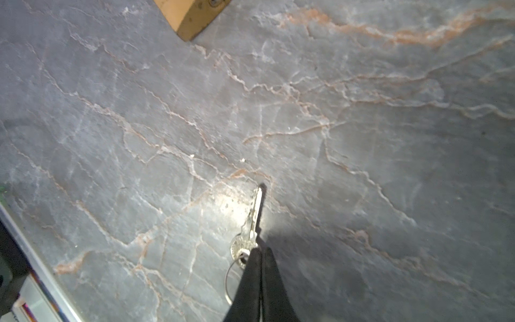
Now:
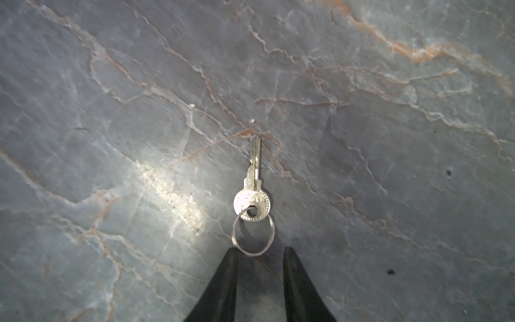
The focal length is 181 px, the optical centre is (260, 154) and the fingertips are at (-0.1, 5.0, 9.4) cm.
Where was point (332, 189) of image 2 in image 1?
[337, 223]
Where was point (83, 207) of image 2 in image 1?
[132, 248]
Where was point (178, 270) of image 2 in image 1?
[199, 302]
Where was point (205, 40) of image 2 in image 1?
[194, 96]
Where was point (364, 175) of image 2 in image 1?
[378, 203]
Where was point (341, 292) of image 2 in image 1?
out of view
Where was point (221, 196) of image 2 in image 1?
[225, 235]
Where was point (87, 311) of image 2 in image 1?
out of view
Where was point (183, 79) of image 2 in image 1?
[183, 134]
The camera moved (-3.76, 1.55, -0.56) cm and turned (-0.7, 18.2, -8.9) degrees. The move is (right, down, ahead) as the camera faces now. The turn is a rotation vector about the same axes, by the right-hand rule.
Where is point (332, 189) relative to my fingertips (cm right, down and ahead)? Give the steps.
In image 1: (337, 223)
Lens distortion: small
Corrected for the turn = (337, 223) rotated by (0.7, -18.2, 8.9) degrees = (265, 222)
Shift in x = 265 − 332 = -67 px
Pixels from centre = 265 − 260 = 5 px
Depth = (focal length × move right − pixels from centre × move ahead) ÷ shift = (181 × (-3.76) − 5 × (-0.56)) ÷ (-67) = (-680.56 − (-2.8)) ÷ (-67) = -677.76 ÷ (-67) = 10.1 cm
Right of the camera ≈ 4.0 cm
Down from the camera ≈ 1.8 cm
From the fingertips = (right, down, depth) − fingertips = (4.0, 1.8, 10.1) − (-0.1, 5.0, 9.4) = (4.1, -3.2, 0.7) cm
Would the fingertips close on that exact spot? no
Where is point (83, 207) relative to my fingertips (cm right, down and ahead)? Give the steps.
In image 1: (132, 248)
Lens distortion: small
Corrected for the turn = (132, 248) rotated by (0.7, -18.2, 8.9) degrees = (-4, 247)
Shift in x = -4 − 83 = -87 px
Pixels from centre = -4 − 260 = -264 px
Depth = (focal length × move right − pixels from centre × move ahead) ÷ shift = (181 × (-3.76) − (-264) × (-0.56)) ÷ (-87) = (-680.56 − 147.84) ÷ (-87) = -828.4 ÷ (-87) = 9.5 cm
Right of the camera ≈ -9.3 cm
Down from the camera ≈ 2.6 cm
From the fingertips = (right, down, depth) − fingertips = (-9.3, 2.6, 9.5) − (-0.1, 5.0, 9.4) = (-9.2, -2.4, 0.1) cm
Would the fingertips close on that exact spot? no
